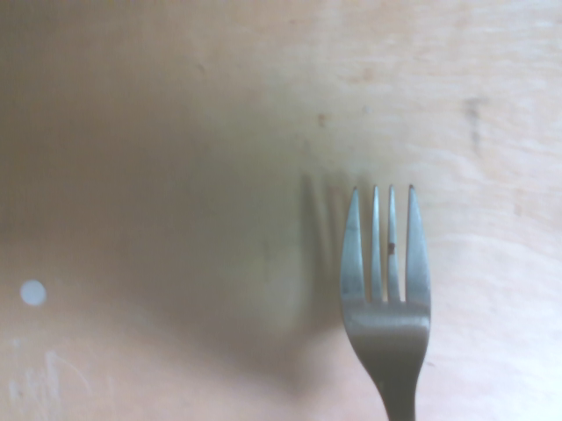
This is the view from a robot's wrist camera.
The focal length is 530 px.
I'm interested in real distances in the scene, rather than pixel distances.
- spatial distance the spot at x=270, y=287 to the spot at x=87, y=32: 10.5 cm
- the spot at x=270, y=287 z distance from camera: 17.7 cm
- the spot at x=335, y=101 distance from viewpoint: 17.9 cm
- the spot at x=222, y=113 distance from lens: 17.9 cm
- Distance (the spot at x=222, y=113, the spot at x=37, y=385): 10.9 cm
